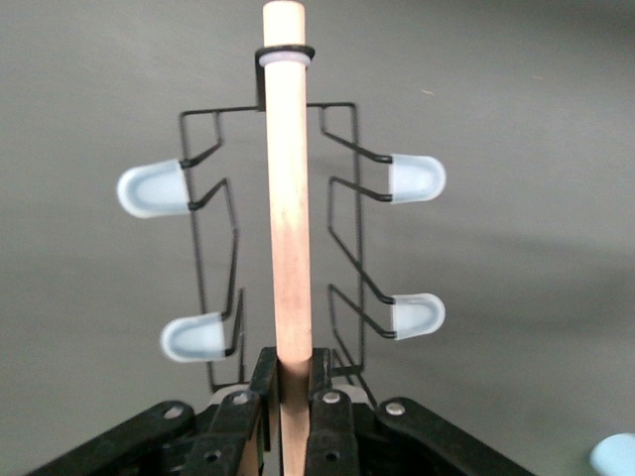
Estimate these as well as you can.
> Where along the depth axis is the wooden rod at (286, 198), counting from the camera?
0.137 metres
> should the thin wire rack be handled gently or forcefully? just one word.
gently
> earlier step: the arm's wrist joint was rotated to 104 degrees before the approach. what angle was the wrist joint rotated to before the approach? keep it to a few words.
104 degrees
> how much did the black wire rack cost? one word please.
unknown
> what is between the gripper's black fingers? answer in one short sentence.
a wooden rod is between the gripper's fingers.
